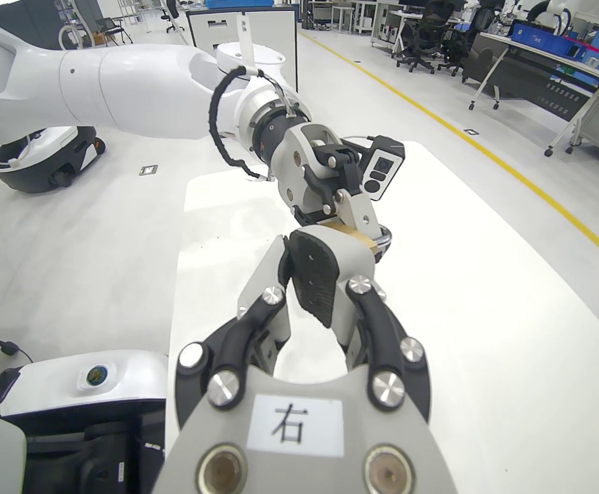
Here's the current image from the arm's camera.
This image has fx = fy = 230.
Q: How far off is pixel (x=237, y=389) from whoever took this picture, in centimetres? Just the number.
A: 5.8
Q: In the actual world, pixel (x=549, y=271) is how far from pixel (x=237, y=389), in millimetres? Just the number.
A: 497
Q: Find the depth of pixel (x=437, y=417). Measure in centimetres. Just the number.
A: 22.6
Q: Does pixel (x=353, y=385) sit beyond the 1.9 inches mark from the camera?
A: Yep.
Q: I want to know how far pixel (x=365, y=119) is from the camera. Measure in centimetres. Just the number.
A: 242.6
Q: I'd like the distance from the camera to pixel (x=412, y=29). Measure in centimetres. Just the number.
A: 346.1
